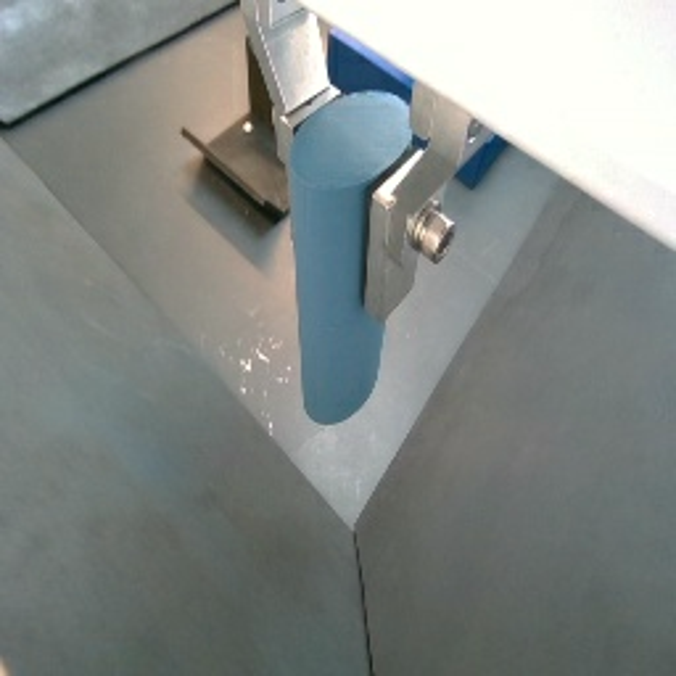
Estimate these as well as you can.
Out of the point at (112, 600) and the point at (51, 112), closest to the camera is the point at (112, 600).
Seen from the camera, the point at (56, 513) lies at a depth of 18 cm.
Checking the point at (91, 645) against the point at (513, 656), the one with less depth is the point at (91, 645).
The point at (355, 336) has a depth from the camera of 15 cm.
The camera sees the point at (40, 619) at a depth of 15 cm.
